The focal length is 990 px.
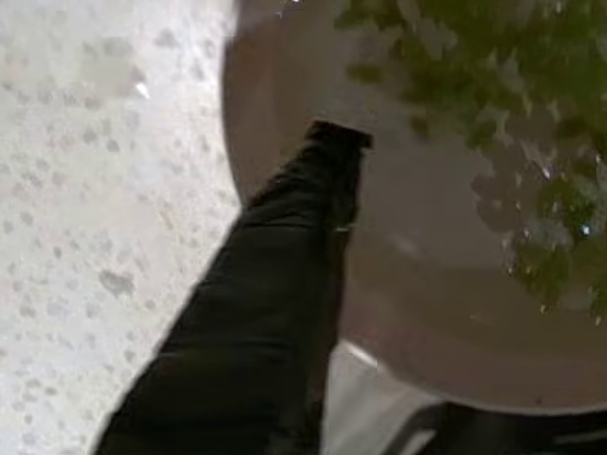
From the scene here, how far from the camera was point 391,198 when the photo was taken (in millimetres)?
212

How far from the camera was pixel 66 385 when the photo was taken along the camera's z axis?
25.3 centimetres

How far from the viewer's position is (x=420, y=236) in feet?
0.70

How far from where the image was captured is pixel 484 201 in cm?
20.8

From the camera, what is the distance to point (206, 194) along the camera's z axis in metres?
0.23

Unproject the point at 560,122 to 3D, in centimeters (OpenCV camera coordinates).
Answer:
(5.3, -2.2, 20.1)

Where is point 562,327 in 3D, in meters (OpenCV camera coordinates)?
(0.054, 0.021, 0.201)

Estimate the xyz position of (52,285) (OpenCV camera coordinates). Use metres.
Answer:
(-0.059, 0.014, 0.246)

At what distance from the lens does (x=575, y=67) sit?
19.7cm

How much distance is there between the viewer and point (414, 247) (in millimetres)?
214

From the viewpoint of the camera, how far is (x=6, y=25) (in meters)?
0.23

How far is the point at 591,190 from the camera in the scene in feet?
0.66
